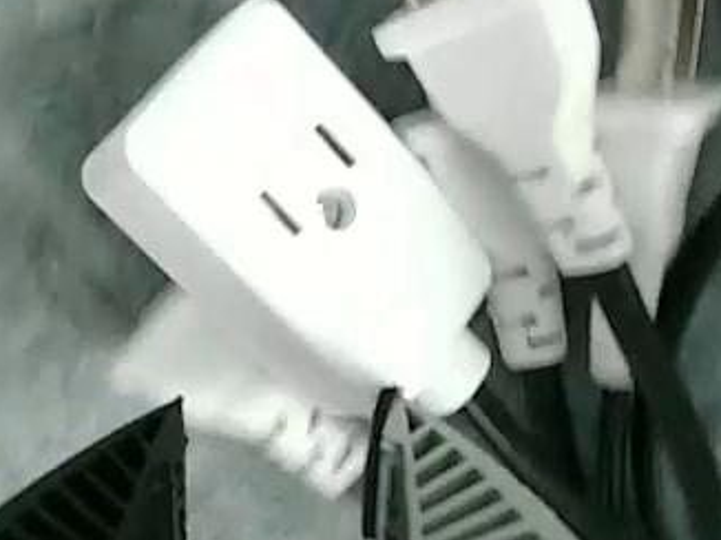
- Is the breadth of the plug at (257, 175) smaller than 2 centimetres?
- No.
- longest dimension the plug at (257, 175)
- Approx. 5.9 centimetres.
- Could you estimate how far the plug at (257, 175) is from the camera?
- Approx. 12.1 centimetres.
